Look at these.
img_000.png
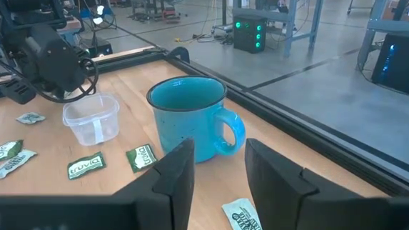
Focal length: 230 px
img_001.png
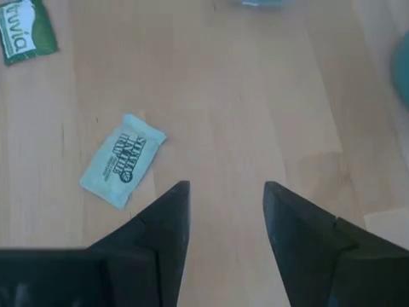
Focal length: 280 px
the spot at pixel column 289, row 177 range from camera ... 0.197 m.
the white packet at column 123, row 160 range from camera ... 0.185 m.
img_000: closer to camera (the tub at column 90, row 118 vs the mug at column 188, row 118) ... The mug.
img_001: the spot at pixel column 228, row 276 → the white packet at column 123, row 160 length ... 0.102 m.
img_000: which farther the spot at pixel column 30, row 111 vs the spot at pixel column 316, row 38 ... The spot at pixel column 316, row 38.
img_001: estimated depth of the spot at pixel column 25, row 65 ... 0.197 m.
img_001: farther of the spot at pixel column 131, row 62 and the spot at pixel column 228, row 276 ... The spot at pixel column 131, row 62.
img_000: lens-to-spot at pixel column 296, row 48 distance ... 3.558 m.
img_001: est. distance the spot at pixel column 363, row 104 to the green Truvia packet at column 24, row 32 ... 0.264 m.
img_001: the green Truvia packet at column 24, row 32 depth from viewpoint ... 0.201 m.
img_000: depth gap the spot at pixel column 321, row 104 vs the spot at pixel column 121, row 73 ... 1.446 m.
